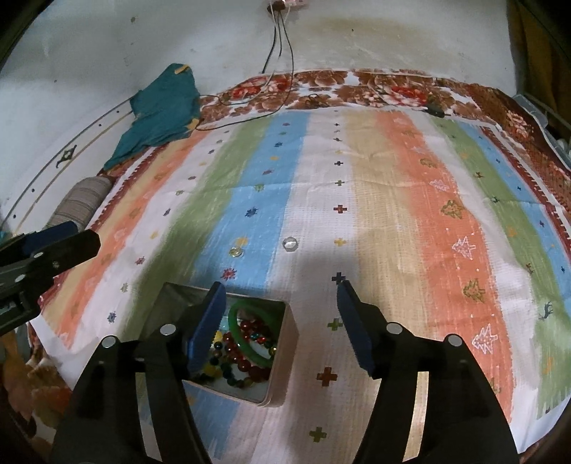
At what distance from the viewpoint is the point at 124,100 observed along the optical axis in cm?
82.0

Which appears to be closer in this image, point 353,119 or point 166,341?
point 166,341

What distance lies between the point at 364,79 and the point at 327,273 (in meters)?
0.820

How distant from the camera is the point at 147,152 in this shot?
0.713 m

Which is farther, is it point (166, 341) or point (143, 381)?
point (143, 381)

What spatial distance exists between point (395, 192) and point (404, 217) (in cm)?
5.3

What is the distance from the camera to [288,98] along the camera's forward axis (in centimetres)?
72.4

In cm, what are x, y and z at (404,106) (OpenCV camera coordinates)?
(40.4, -43.0, 57.3)

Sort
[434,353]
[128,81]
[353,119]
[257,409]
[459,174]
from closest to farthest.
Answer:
[434,353] < [257,409] < [459,174] < [353,119] < [128,81]

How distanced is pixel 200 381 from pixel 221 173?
40.3 cm

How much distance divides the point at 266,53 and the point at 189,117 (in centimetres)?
45.0

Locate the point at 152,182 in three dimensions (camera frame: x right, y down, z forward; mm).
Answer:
(-364, -139, 513)

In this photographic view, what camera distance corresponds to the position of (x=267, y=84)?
0.819 meters

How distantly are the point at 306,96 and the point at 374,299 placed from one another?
754mm

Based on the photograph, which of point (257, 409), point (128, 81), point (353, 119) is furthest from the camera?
point (128, 81)

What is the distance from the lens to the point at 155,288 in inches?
11.04

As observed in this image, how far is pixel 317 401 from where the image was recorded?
15.8 centimetres

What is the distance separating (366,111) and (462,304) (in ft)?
1.956

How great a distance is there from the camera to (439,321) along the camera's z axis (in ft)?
0.606

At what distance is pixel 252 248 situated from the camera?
308 mm

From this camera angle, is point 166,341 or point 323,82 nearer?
point 166,341

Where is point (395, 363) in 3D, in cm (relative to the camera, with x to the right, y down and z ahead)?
(3.6, 4.3, 5.6)

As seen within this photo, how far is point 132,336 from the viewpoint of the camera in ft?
0.750
